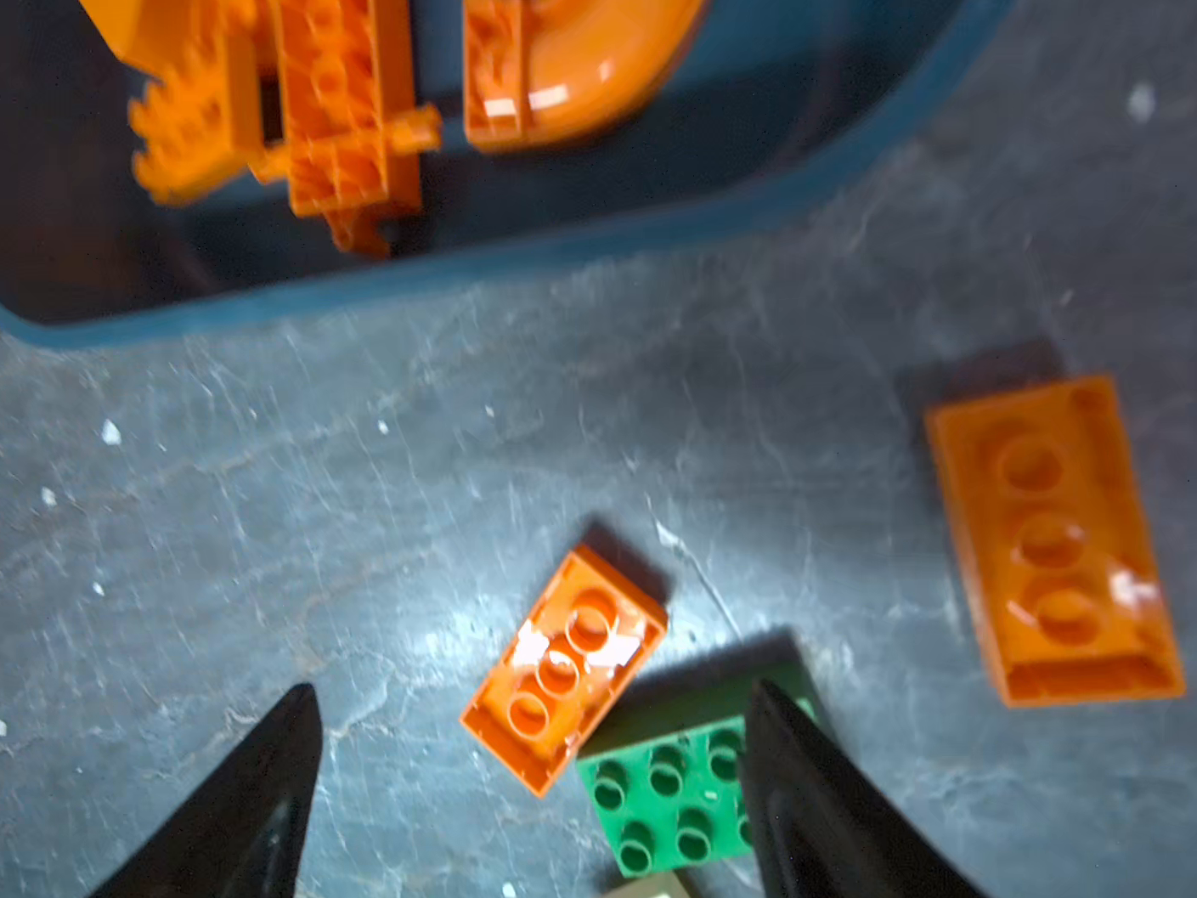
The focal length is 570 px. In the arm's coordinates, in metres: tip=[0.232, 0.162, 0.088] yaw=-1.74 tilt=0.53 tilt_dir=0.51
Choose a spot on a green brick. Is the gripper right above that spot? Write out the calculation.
Green brick: at (662, 758)
Spot straight below the gripper: (610, 584)
Error right in the picture ≈ 0.015 m
Error up in the picture ≈ -0.037 m
Picture right, in the arm's axes = (cos(yaw), sin(yaw)) = (cos(-1.74), sin(-1.74)) = (-0.168, -0.986)
Picture up, in the arm's axes = (-sin(yaw), cos(yaw)) = (0.986, -0.168)
Move = error right × picture right + error up × picture up = 0.015 × (-0.168, -0.986) + (-0.037) × (0.986, -0.168) = (-0.039, -0.009) m
Target = tip + move = (0.232, 0.162) + (-0.039, -0.009) = (0.193, 0.153) m
Distance to move = √((-0.039)² + (-0.009)²) = 0.040 m
Lined up (within 0.02 m)? 0.040 ≥ 0.02, so no
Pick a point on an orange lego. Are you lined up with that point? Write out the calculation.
Orange lego: at (1053, 542)
Spot straight below the gripper: (610, 584)
Error right in the picture ≈ 0.096 m
Error up in the picture ≈ 0.021 m
Picture right, in the arm's axes = (cos(yaw), sin(yaw)) = (cos(-1.74), sin(-1.74)) = (-0.168, -0.986)
Picture up, in the arm's axes = (-sin(yaw), cos(yaw)) = (0.986, -0.168)
Move = error right × picture right + error up × picture up = 0.096 × (-0.168, -0.986) + 0.021 × (0.986, -0.168) = (0.005, -0.098) m
Target = tip + move = (0.232, 0.162) + (0.005, -0.098) = (0.237, 0.064) m
Distance to move = √(0.005² + (-0.098)²) = 0.098 m
Lined up (within 0.02 m)? 0.098 ≥ 0.02, so no
